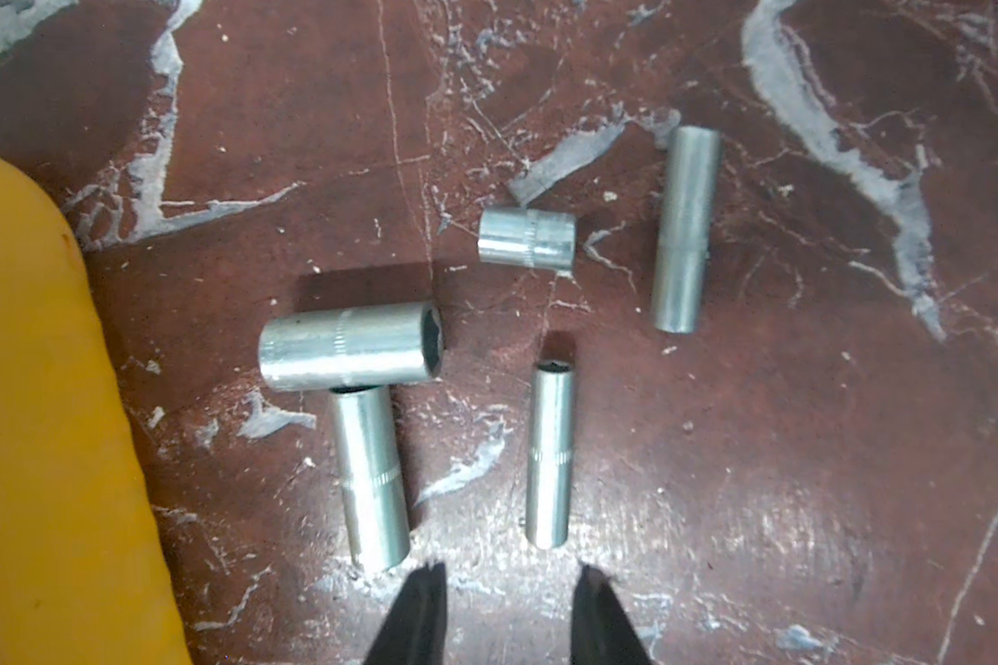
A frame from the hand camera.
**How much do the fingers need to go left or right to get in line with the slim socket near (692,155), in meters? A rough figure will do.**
Right 0.04 m.

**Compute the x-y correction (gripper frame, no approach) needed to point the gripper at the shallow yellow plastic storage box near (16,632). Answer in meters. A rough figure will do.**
Left 0.11 m; down 0.04 m.

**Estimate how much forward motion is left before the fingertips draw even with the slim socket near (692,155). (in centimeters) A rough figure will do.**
7 cm.

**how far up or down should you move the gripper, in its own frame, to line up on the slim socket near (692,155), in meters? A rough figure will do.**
Up 0.05 m.

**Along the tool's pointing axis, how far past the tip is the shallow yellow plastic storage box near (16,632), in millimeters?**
17 mm.

